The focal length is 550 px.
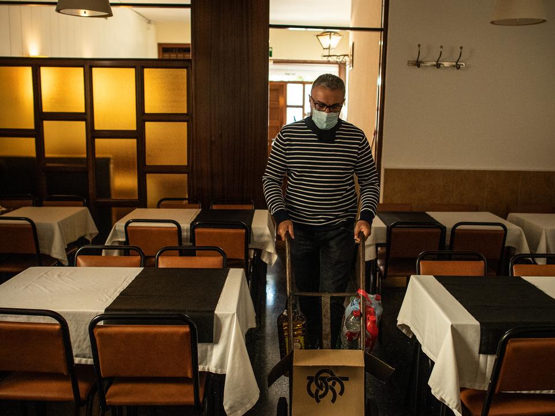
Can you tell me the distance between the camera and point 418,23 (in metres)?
5.54

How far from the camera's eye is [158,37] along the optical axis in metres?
6.29

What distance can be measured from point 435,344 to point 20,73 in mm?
5273

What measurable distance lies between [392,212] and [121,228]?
7.27 feet

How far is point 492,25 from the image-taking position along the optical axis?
561 centimetres

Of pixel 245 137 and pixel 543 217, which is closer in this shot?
pixel 543 217

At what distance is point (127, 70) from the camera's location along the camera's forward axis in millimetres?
5879

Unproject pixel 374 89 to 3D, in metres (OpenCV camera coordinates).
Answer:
(1.08, -1.31, 6.04)

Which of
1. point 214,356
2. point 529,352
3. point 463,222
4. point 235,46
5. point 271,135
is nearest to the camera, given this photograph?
point 529,352

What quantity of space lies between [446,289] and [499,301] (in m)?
0.25

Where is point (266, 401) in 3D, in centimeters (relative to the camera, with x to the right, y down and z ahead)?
(-6, 103, 292)

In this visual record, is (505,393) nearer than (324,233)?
Yes

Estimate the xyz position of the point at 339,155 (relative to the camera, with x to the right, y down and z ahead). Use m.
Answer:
(0.32, -0.27, 2.80)

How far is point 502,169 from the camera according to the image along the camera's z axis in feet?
19.1

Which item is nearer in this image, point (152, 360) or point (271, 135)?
point (152, 360)

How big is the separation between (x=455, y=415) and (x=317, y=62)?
355 inches

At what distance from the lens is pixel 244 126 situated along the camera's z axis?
584cm

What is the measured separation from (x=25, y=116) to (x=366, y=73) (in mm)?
3863

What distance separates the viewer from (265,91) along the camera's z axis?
5.77 meters

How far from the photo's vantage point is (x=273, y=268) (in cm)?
555

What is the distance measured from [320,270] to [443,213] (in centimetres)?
205

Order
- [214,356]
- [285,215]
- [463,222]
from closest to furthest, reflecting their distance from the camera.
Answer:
[214,356], [285,215], [463,222]

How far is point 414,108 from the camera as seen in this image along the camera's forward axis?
5.69 m
